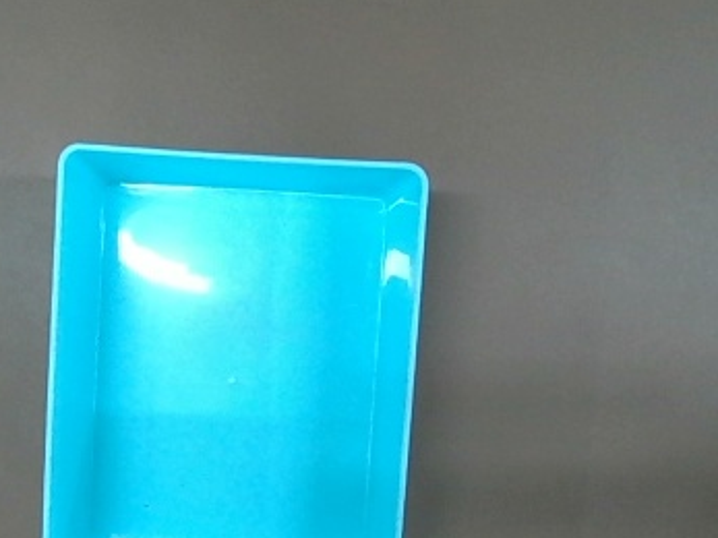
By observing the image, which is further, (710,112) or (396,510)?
(710,112)

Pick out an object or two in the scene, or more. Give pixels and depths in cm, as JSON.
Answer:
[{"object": "container", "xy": [69, 476], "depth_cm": 53.9}]

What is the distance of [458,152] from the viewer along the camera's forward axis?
649 mm

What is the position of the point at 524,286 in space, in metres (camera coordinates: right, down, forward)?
(0.128, 0.016, 0.651)

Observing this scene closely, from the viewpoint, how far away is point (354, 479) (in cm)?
62.7

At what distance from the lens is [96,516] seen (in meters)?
0.598

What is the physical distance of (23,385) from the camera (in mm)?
598

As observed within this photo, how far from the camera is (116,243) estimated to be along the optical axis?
61.3 centimetres

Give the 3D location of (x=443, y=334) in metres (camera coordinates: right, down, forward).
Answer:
(0.065, 0.052, 0.641)

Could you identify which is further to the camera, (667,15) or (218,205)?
(667,15)

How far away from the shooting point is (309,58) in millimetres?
638

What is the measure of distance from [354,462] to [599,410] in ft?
0.652

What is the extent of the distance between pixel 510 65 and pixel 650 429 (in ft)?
1.010

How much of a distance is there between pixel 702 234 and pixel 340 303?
29.1 cm

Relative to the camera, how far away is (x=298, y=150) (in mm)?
634

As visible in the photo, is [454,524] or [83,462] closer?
[83,462]

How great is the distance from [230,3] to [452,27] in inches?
6.74

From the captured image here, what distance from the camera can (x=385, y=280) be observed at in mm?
629
